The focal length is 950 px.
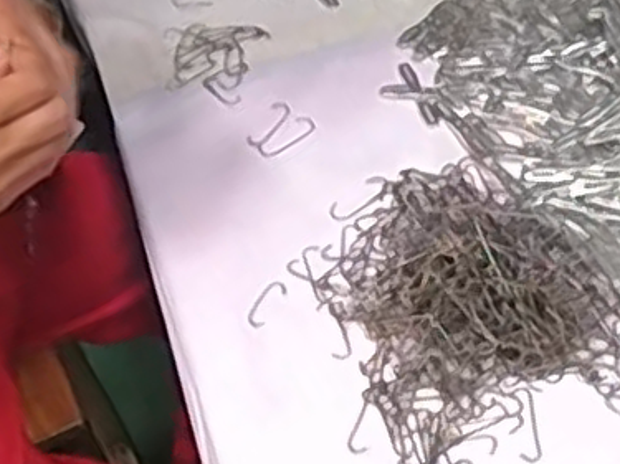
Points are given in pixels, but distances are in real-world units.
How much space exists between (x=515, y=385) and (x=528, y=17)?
32.0cm

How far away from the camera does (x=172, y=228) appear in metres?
0.62

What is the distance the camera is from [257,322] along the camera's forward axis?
1.851 ft

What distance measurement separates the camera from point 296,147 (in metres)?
0.66

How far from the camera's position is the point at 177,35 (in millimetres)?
736

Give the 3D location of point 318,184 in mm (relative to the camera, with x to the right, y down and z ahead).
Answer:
(6, -32, 631)

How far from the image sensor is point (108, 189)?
0.79 meters

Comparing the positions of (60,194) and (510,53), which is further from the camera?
(60,194)

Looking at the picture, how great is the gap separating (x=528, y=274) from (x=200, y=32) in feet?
1.17

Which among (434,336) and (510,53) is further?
(510,53)

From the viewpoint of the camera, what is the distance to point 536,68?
676 mm

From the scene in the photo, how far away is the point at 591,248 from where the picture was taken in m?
0.57

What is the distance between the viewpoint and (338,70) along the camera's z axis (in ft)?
2.30

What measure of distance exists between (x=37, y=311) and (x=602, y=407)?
1.457ft

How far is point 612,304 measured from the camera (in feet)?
1.79

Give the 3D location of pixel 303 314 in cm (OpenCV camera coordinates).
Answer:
(-0.3, 4.9, 56.9)

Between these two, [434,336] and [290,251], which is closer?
[434,336]

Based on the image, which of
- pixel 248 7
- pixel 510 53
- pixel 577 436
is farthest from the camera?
pixel 248 7

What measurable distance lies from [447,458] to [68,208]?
0.41 m

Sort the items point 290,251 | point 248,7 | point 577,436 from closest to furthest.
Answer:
1. point 577,436
2. point 290,251
3. point 248,7

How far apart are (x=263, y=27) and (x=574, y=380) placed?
0.38 metres

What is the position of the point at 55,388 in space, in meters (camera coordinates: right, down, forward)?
(-0.188, 0.117, 0.739)

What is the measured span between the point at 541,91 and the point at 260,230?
0.22 meters
